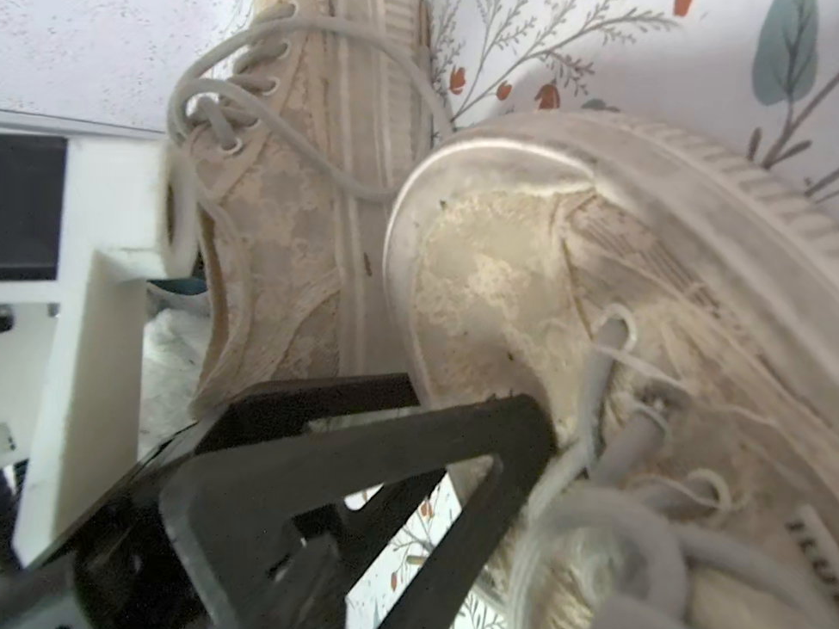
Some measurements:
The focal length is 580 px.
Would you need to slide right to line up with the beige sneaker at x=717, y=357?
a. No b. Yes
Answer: b
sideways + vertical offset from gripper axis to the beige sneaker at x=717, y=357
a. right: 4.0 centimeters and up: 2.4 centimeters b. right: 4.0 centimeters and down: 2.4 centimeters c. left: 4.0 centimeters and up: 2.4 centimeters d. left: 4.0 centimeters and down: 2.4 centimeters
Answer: a
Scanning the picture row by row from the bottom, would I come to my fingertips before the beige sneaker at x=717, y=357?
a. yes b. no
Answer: a
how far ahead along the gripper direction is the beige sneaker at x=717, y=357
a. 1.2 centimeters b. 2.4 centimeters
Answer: b
